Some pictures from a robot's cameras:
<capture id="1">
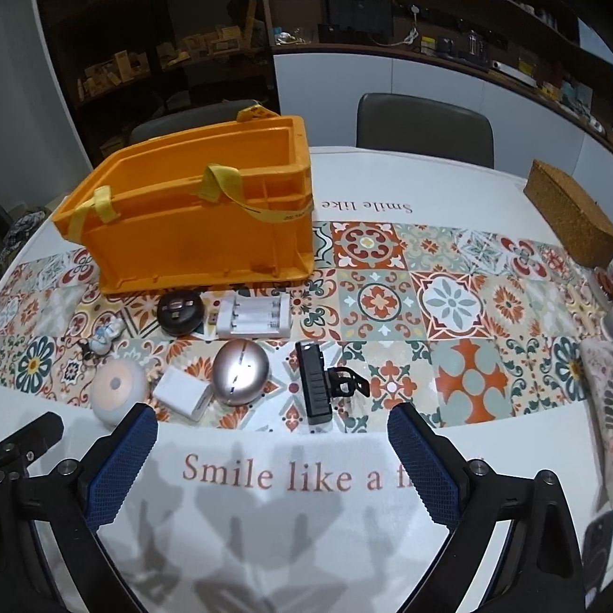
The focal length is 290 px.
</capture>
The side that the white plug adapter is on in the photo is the left.
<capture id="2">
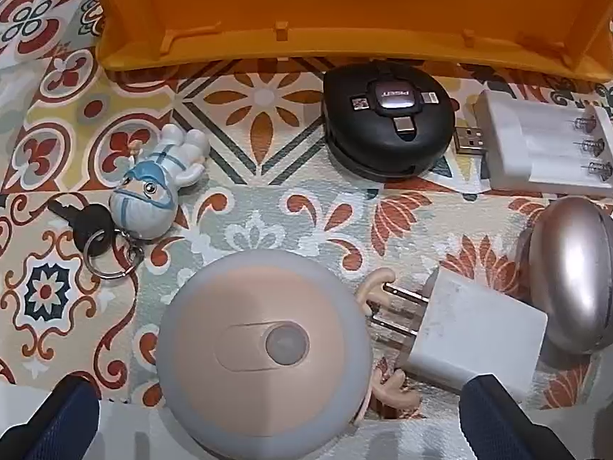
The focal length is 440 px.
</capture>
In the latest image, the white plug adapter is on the right.
